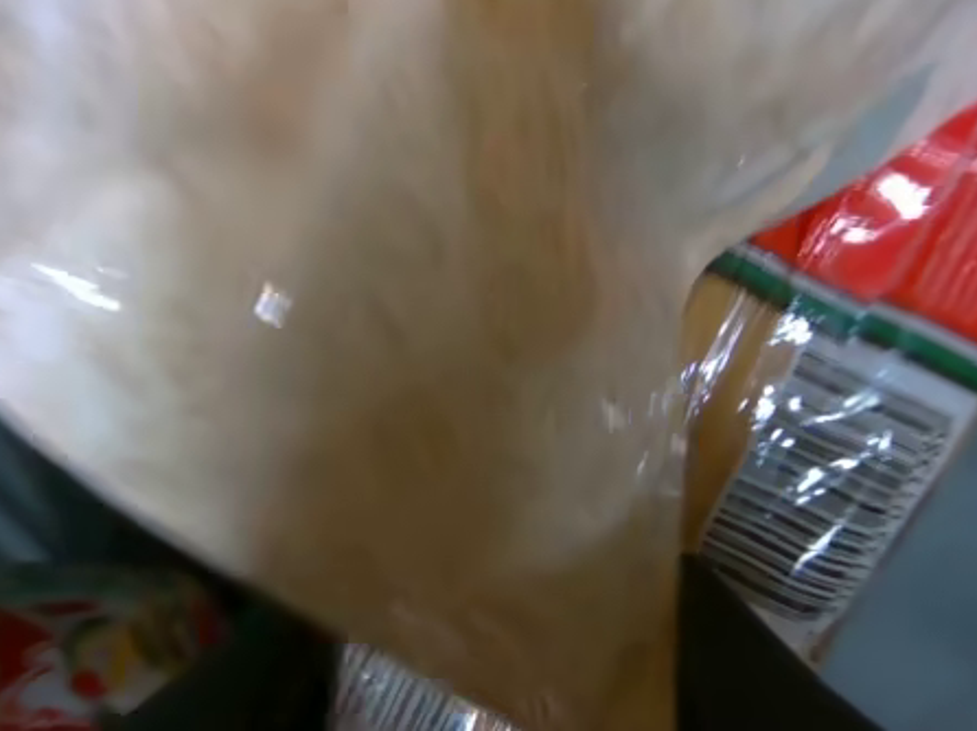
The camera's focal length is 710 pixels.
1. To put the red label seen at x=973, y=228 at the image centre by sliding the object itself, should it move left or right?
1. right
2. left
2
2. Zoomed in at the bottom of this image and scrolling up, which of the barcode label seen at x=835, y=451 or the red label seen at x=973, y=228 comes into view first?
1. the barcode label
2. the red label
1
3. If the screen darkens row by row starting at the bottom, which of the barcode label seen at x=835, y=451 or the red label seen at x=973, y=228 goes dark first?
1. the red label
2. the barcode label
2
